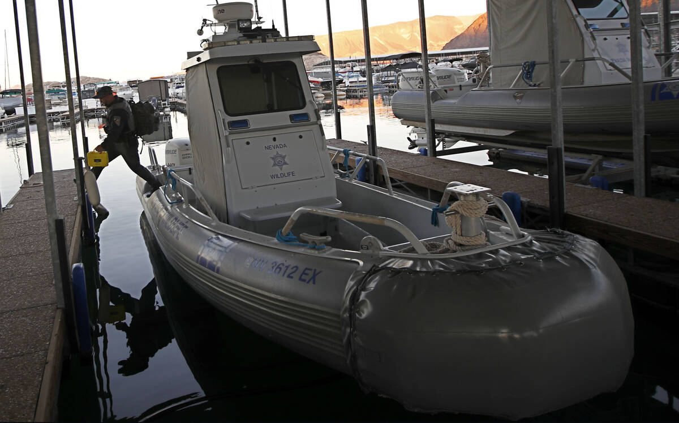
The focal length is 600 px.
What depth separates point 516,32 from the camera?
9156 millimetres

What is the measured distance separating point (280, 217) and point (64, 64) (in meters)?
3.67

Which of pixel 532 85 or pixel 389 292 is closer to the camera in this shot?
pixel 389 292

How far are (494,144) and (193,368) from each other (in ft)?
22.7

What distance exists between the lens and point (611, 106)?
267 inches

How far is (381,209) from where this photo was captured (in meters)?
4.98

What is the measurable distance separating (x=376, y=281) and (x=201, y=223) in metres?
2.10

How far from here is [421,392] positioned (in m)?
2.69

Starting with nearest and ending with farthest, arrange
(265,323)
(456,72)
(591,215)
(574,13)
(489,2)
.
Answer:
(265,323) → (591,215) → (574,13) → (489,2) → (456,72)

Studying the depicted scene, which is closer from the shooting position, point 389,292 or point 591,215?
point 389,292

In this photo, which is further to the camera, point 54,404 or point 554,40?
point 554,40

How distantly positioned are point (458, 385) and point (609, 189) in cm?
537

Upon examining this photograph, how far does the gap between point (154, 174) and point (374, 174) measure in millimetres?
2824

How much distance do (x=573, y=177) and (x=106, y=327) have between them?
5.27 meters

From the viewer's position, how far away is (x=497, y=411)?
2621 millimetres

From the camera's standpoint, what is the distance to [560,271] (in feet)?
9.07

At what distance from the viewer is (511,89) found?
845 cm

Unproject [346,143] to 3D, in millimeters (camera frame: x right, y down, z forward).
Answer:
(110, -1145, 10109)

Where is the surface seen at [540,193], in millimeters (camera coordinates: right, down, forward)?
(1899, -168, 5633)

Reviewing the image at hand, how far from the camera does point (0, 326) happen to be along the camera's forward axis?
358 cm

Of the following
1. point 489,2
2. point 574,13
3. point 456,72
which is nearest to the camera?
point 574,13

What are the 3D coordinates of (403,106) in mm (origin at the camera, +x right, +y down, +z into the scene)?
(1209, -1986, 11234)

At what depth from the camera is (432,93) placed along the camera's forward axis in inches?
416
